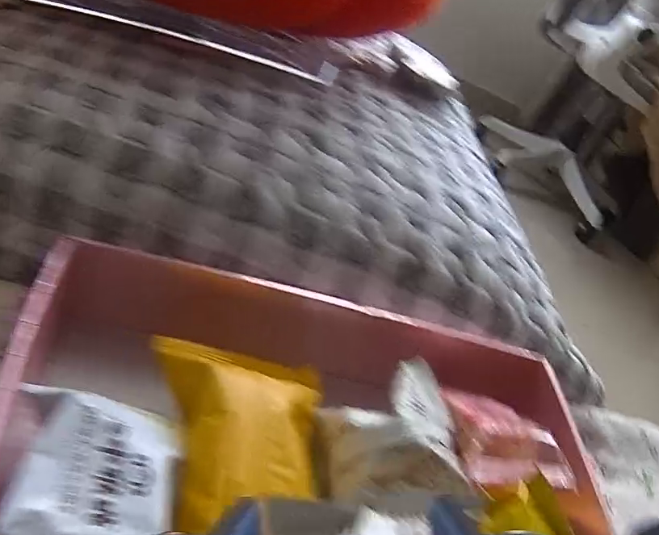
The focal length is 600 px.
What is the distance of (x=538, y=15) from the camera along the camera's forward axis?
6.953 feet

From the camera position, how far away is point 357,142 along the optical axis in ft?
1.187

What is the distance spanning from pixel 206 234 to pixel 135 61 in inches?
5.19

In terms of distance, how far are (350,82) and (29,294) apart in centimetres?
30.6

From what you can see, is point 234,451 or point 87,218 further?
point 87,218

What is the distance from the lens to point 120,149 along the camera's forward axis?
276 mm

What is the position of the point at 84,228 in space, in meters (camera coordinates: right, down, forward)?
(-0.115, -0.021, 0.269)

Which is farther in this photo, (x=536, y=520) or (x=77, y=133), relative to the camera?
(x=77, y=133)

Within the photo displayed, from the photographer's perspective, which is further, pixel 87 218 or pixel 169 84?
pixel 169 84

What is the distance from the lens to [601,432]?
0.359m

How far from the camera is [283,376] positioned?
24.9 cm

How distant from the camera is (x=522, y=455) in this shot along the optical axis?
0.761 feet

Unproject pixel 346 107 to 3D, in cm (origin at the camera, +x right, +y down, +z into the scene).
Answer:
(1.1, -11.1, 40.8)

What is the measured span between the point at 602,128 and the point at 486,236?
1.698 meters

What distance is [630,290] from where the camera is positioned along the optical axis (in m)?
1.581

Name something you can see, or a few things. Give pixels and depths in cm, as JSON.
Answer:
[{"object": "pink box", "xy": [267, 312], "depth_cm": 27.3}]

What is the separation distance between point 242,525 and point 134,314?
170 millimetres

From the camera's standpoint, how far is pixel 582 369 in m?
0.370
